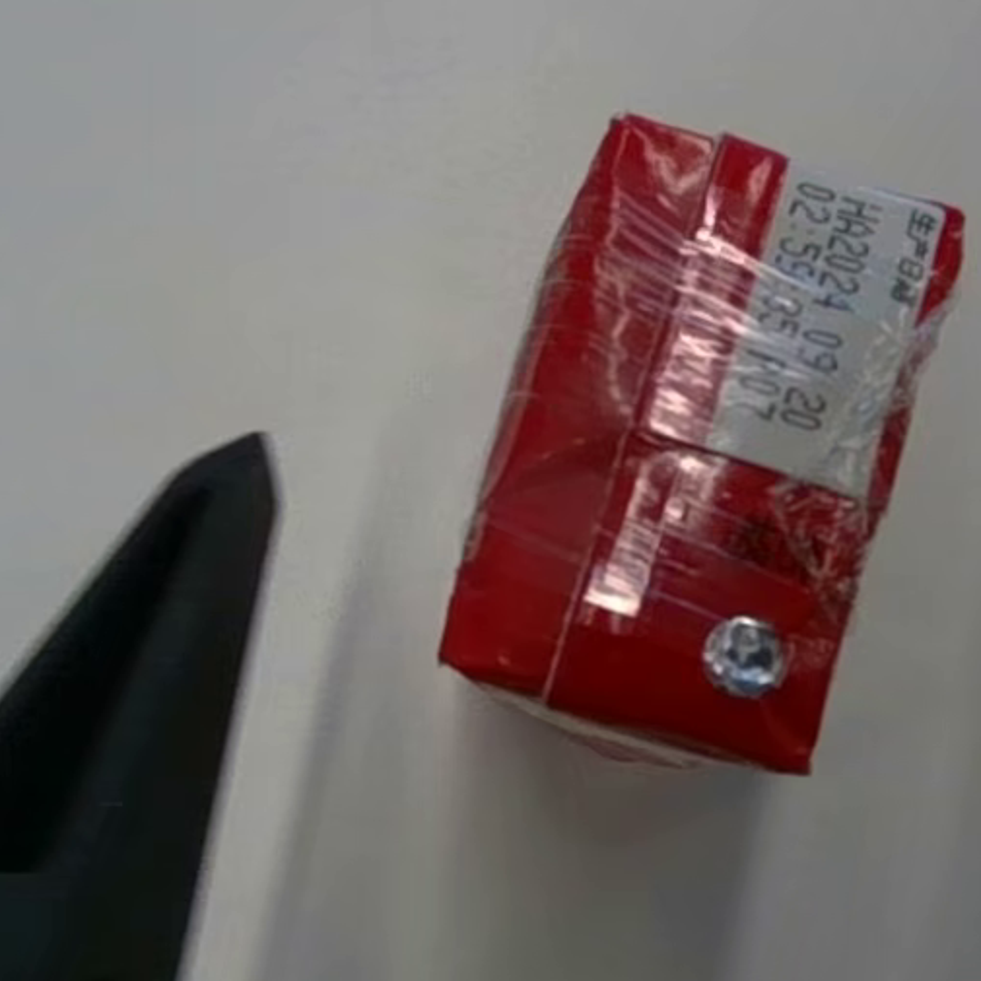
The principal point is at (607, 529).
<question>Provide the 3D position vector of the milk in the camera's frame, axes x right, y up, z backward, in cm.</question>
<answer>(0.7, 0.6, -9.7)</answer>
